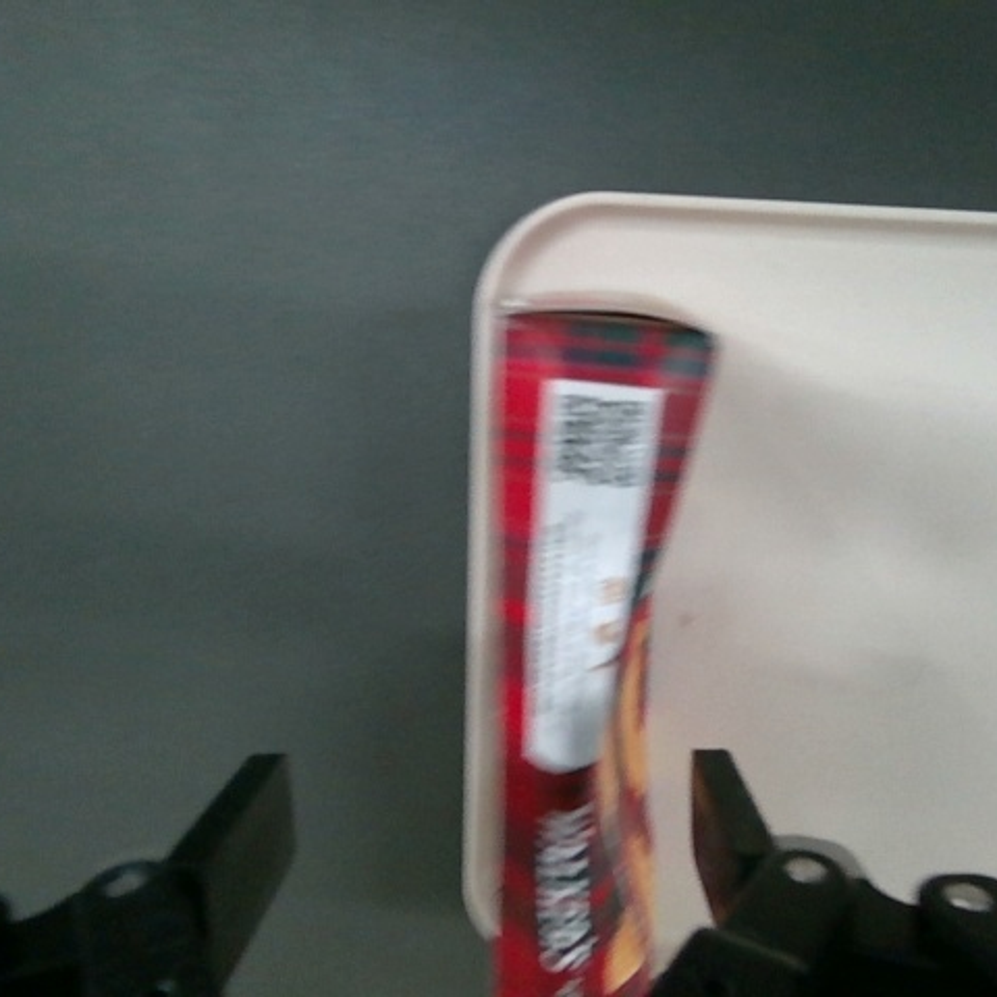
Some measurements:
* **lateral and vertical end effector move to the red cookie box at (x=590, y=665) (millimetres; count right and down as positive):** (21, -26)
